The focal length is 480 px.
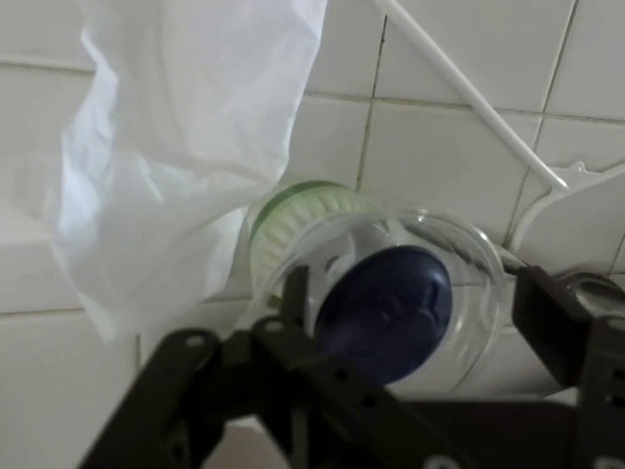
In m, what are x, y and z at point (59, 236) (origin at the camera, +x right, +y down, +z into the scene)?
(-0.087, 0.001, 0.167)

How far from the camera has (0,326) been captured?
23.0cm

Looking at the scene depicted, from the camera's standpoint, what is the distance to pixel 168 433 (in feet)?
0.282

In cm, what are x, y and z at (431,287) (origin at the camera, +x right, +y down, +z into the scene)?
(4.8, 2.1, 19.1)

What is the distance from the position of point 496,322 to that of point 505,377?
60 mm

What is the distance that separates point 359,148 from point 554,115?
0.125 meters

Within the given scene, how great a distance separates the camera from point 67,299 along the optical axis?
0.235m

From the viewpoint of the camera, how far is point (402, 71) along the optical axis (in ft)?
0.782

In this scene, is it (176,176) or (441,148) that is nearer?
(176,176)

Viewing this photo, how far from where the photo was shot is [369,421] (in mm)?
80

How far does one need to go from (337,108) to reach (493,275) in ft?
0.520

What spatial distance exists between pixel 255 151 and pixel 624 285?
322 millimetres

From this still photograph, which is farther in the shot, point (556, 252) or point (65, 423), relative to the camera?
point (556, 252)

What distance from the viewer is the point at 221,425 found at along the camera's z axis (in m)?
0.117

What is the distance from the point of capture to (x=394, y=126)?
0.819 feet

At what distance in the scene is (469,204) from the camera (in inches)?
11.27

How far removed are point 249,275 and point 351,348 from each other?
0.088m

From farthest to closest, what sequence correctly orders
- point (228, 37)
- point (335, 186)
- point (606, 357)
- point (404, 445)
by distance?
point (335, 186), point (228, 37), point (606, 357), point (404, 445)

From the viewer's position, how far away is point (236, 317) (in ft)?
0.871

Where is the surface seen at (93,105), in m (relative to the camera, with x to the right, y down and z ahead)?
(-0.077, -0.045, 0.170)

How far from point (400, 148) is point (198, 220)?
0.114 m

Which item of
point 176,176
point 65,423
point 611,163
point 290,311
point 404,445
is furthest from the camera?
point 611,163

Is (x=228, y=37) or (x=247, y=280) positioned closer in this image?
(x=228, y=37)
